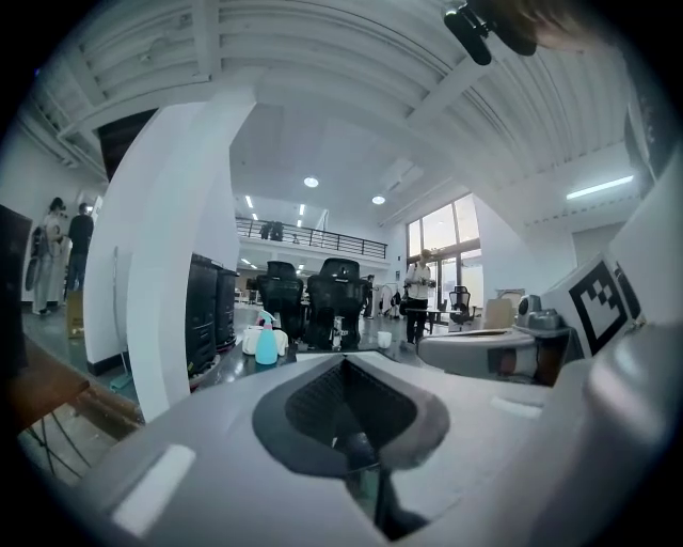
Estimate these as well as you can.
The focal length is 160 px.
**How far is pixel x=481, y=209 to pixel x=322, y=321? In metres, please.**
about 4.973 metres

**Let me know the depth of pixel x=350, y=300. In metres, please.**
about 1.284 metres

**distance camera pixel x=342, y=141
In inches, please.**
about 158.7 inches

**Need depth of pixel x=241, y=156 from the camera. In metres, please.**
about 4.544 metres

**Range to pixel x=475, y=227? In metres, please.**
about 3.896 metres

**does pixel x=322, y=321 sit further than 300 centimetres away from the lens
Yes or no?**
no

